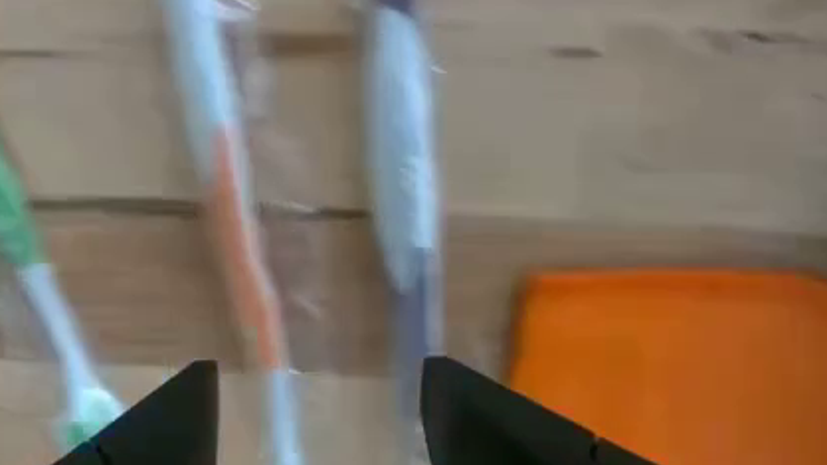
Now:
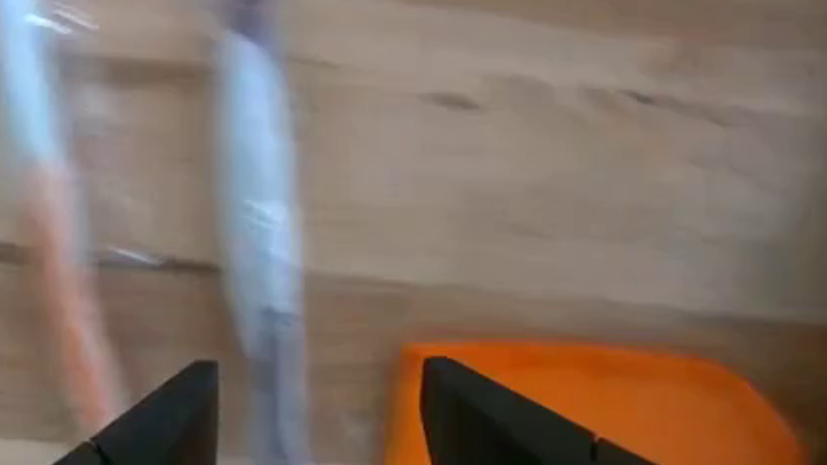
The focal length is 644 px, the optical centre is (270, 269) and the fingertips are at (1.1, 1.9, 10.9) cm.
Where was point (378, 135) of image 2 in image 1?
[510, 88]
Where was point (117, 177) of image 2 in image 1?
[282, 138]
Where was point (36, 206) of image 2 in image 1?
[212, 170]
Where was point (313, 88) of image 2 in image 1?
[452, 49]
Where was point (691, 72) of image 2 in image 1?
[804, 8]
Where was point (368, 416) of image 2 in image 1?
[498, 336]
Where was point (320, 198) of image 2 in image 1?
[457, 147]
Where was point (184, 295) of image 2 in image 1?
[340, 239]
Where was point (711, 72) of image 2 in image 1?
[824, 7]
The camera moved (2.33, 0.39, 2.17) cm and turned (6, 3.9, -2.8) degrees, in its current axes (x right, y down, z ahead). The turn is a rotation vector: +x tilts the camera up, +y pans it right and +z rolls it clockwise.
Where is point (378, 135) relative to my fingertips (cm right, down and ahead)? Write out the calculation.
Match in image 1: (510, 88)
Lens distortion: small
Corrected for the turn = (510, 88) rotated by (-6, -3.9, 2.8) degrees = (463, 172)
Shift in x = 463 - 378 = 85 px
Pixels from centre = 463 - 270 = 193 px
Depth = (focal length * move right - pixels from centre * move ahead) / shift = (644 * 2.33 - 193 * 2.17) / 85 = (1500.52 - 418.81) / 85 = 1081.71 / 85 = 12.7 cm
Right of the camera = (x - centre x) * depth / focal length = (378 - 270) * 12.7 / 644 = 2.1 cm
Down from the camera = (y - centre y) * depth / focal length = (135 - 269) * 12.7 / 644 = -2.6 cm
Offset = (right, down, depth) - fingertips = (2.1, -2.6, 12.7) - (1.1, 1.9, 10.9) = (1.0, -4.5, 1.8) cm
Between the fingers? no
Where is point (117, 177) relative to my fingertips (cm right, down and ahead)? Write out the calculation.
Match in image 1: (282, 138)
Lens distortion: small
Corrected for the turn = (282, 138) rotated by (-6, -3.9, 2.8) degrees = (243, 207)
Shift in x = 243 - 117 = 126 px
Pixels from centre = 243 - 270 = -27 px
Depth = (focal length * move right - pixels from centre * move ahead) / shift = (644 * 2.33 - (-27) * 2.17) / 126 = (1500.52 - (-58.59)) / 126 = 1559.11 / 126 = 12.4 cm
Right of the camera = (x - centre x) * depth / focal length = (117 - 270) * 12.4 / 644 = -2.9 cm
Down from the camera = (y - centre y) * depth / focal length = (177 - 269) * 12.4 / 644 = -1.8 cm
Offset = (right, down, depth) - fingertips = (-2.9, -1.8, 12.4) - (1.1, 1.9, 10.9) = (-4.0, -3.7, 1.5) cm
Between the fingers? no
